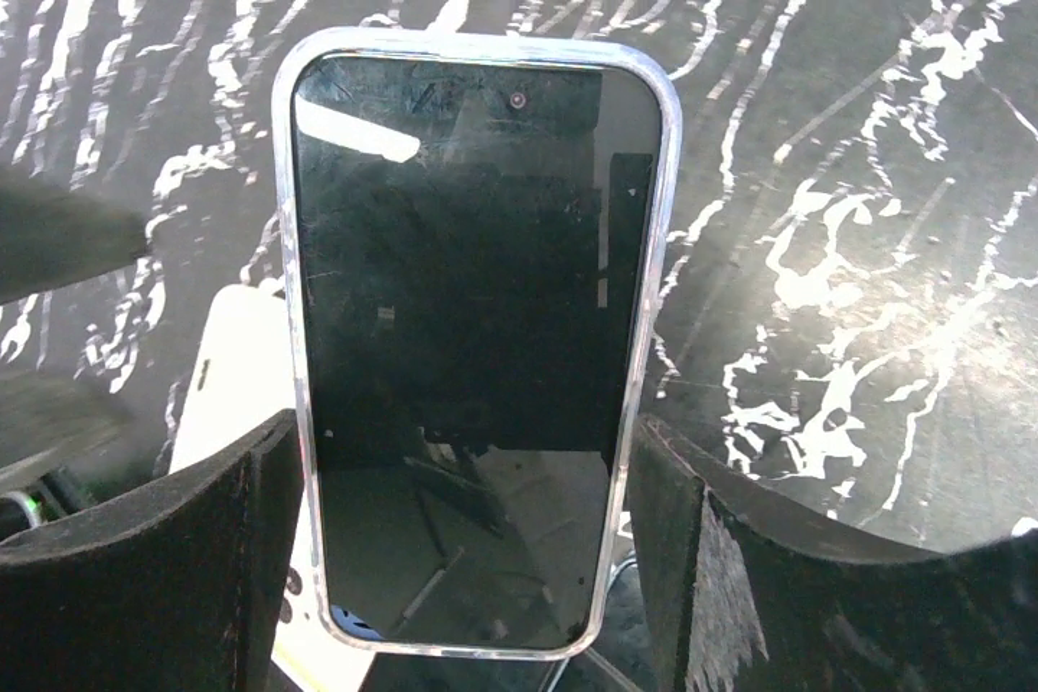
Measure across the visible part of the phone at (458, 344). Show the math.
Actual span ~ 7.4 cm
Opposite edges: (291, 335), (645, 356)
Span in the image = sqrt((645 - 291)**2 + (356 - 335)**2) = 355 px
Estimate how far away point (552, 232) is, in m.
0.121
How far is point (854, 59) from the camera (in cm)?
20.5
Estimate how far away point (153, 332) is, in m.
0.366
